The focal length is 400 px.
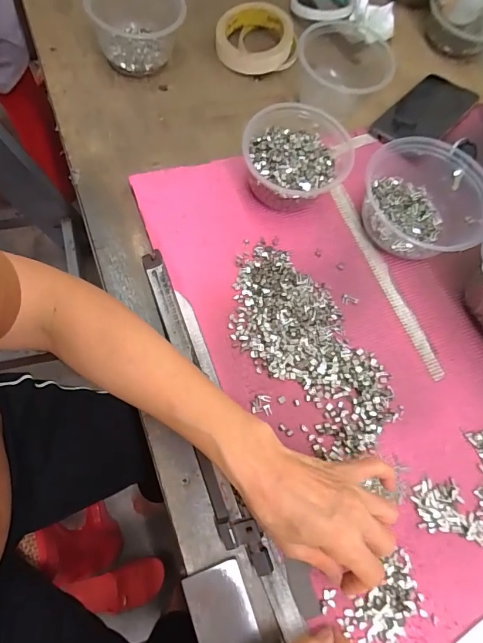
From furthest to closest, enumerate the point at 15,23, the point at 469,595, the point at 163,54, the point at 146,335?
the point at 15,23, the point at 163,54, the point at 469,595, the point at 146,335

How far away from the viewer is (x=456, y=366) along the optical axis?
1.442 ft

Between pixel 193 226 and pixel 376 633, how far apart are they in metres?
0.409

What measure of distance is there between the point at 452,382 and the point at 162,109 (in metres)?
0.453

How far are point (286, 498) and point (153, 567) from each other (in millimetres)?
778

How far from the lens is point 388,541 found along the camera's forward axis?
306mm

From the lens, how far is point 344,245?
0.469 meters

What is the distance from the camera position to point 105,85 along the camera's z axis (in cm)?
50.3

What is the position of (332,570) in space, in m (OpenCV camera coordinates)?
(0.067, 0.199, 0.314)

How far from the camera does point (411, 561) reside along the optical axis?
1.158 feet

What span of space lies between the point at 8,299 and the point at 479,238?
0.423 metres

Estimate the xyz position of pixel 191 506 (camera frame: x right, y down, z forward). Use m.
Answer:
(-0.048, 0.167, 0.343)

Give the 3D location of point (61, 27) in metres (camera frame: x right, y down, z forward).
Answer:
(-0.237, -0.371, 0.519)

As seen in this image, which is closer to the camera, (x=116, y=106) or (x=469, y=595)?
(x=469, y=595)

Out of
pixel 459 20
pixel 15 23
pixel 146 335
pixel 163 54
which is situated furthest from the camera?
pixel 15 23

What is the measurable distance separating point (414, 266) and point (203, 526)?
35.0 cm

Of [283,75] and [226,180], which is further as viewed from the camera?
[283,75]

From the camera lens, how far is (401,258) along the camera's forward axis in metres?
0.471

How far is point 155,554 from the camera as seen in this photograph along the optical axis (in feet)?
2.951

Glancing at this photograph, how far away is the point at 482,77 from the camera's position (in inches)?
25.67

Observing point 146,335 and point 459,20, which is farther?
point 459,20

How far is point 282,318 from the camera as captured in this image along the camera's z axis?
0.413 meters

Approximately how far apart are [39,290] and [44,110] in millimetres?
1003
